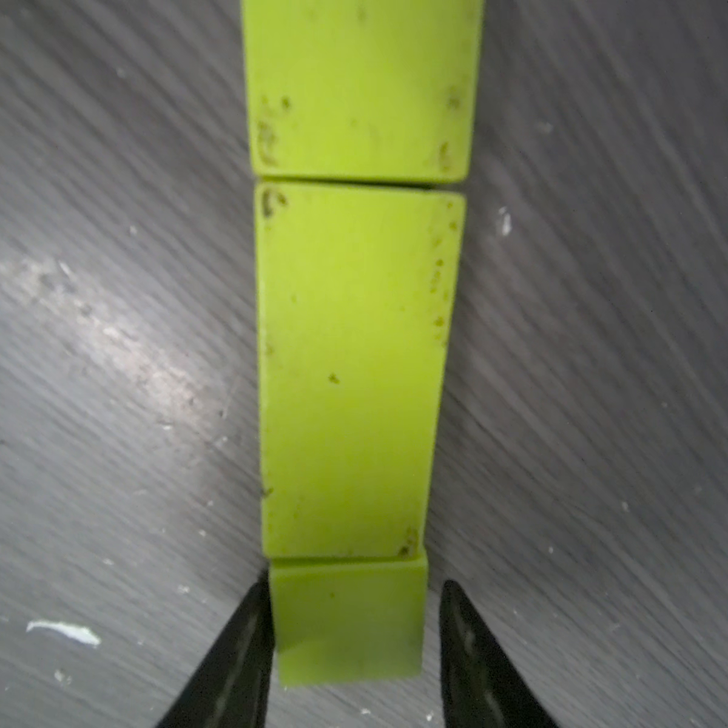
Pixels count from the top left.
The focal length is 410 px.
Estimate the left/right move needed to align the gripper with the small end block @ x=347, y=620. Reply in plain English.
Relative to the jaws, the side-to-side position of the small end block @ x=347, y=620 is 4 millimeters left.
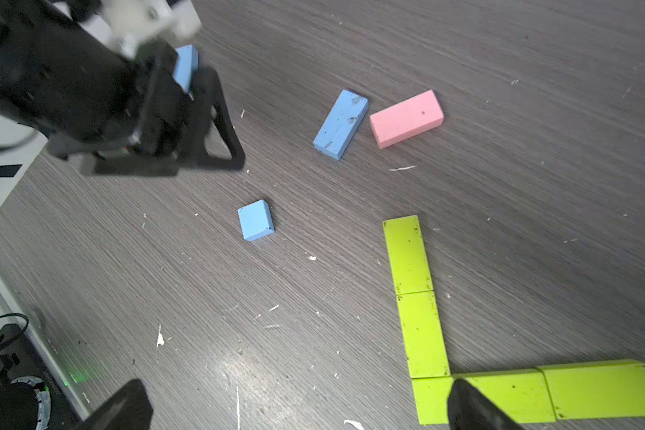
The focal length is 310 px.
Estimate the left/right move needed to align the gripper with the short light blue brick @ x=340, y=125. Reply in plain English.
Relative to the jaws, the side-to-side position of the short light blue brick @ x=340, y=125 is 32 millimeters right.
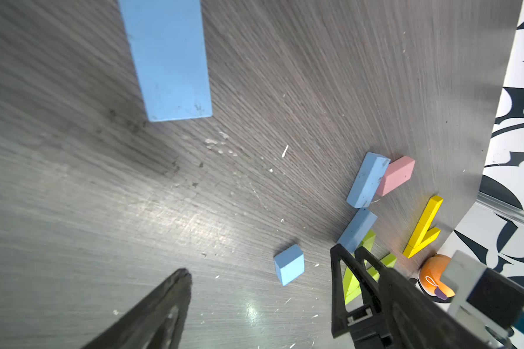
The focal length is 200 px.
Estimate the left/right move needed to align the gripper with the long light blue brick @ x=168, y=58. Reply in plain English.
Relative to the jaws, the side-to-side position of the long light blue brick @ x=168, y=58 is 48 millimeters left.
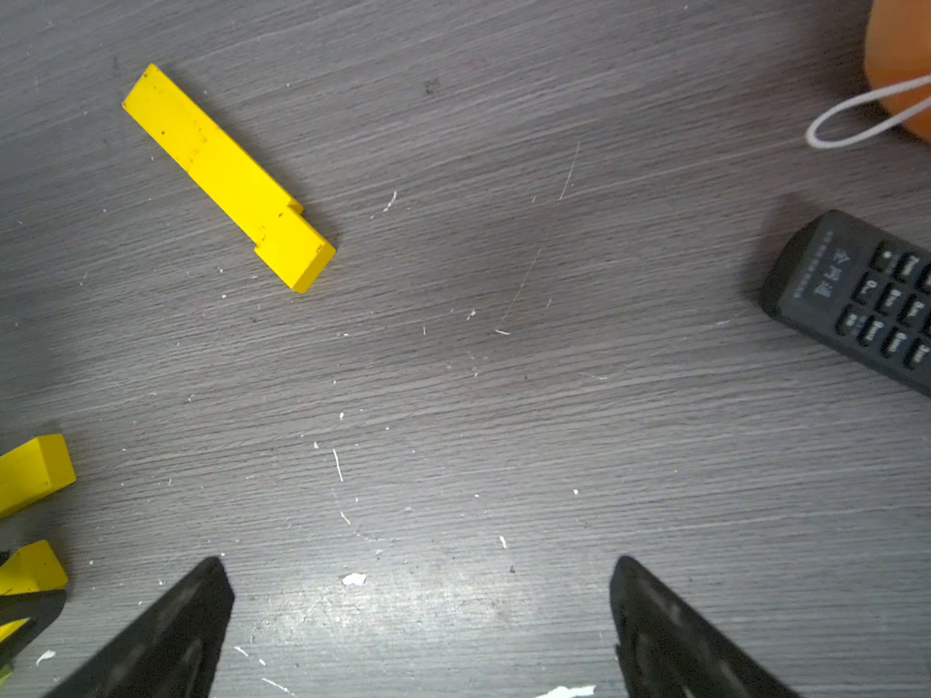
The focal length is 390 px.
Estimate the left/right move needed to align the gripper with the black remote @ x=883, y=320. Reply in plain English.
Relative to the jaws, the side-to-side position of the black remote @ x=883, y=320 is 174 millimeters right.
